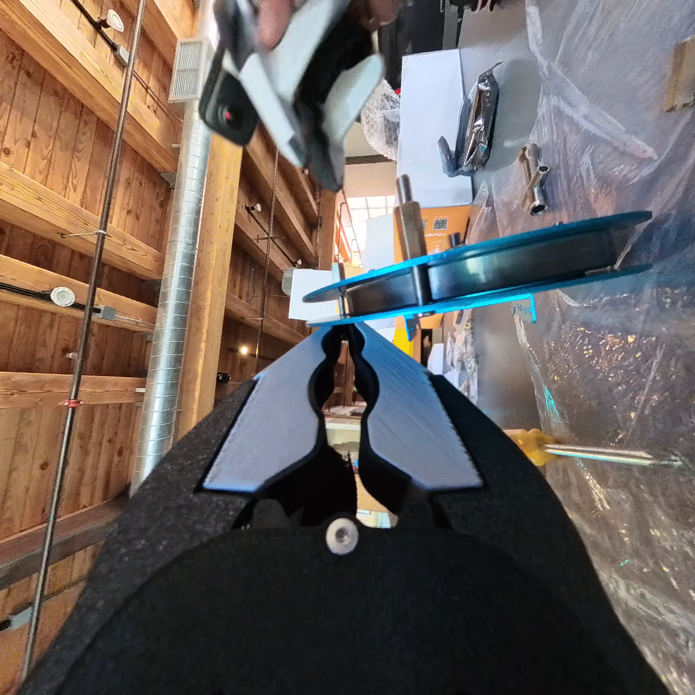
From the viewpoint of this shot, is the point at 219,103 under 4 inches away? no
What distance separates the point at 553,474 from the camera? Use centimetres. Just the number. 14.7
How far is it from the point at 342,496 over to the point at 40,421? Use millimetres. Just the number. 3184
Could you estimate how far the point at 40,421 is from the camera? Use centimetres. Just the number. 221.1
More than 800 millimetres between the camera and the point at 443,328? no
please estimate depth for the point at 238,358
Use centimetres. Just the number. 488.8
